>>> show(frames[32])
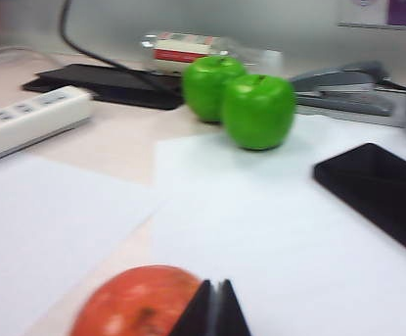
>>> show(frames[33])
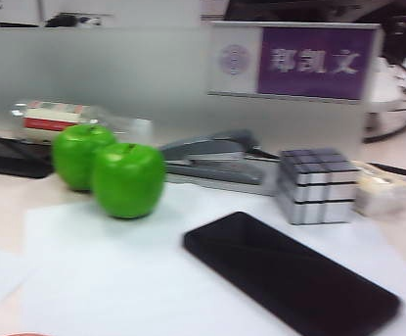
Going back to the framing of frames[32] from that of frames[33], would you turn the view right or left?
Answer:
left
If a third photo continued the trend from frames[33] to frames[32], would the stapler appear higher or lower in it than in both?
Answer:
higher
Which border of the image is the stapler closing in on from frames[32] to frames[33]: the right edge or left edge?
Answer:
left edge
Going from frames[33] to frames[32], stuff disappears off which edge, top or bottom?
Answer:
top
